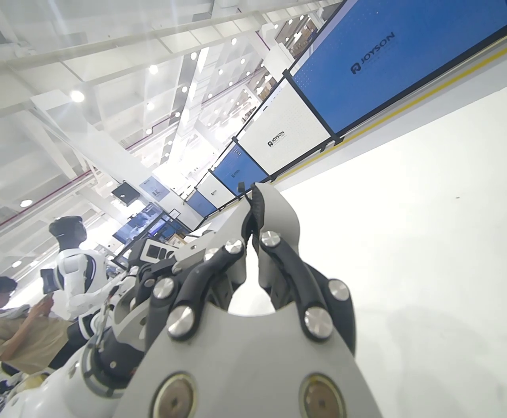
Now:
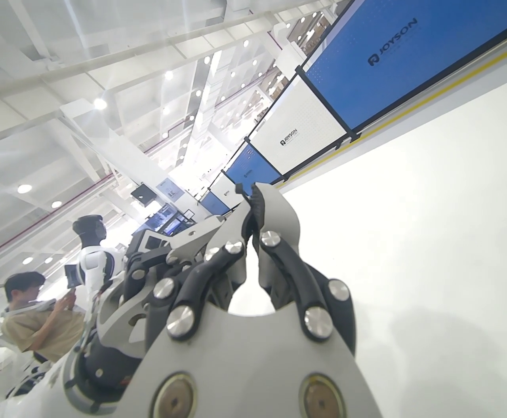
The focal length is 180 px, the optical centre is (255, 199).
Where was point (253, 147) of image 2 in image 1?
[241, 147]
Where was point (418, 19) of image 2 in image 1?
[396, 33]
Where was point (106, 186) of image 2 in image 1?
[83, 183]
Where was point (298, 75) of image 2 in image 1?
[285, 78]
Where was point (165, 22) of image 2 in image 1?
[150, 14]
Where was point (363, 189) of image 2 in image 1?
[344, 196]
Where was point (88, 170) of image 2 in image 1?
[63, 167]
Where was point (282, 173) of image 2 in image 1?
[269, 174]
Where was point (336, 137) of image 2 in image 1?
[320, 140]
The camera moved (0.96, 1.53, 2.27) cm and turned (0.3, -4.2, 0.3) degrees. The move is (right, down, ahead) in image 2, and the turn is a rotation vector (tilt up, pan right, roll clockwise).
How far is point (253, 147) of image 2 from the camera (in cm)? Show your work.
Same point in image 1: (241, 147)
Lens distortion: small
With the camera's turn undone = (241, 147) rotated by (-0.3, 4.2, -0.3) degrees = (254, 148)
Parallax in x = 254 - 253 = 1 px, too small to triangulate
Depth ≈ 322.1 cm
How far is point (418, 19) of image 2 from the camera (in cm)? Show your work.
Same point in image 1: (396, 33)
Lens distortion: small
With the camera's turn undone = (396, 33) rotated by (-0.3, 4.2, -0.3) degrees = (417, 23)
Parallax in y = 23 - 19 = 4 px, too small to triangulate
Depth ≈ 143.7 cm
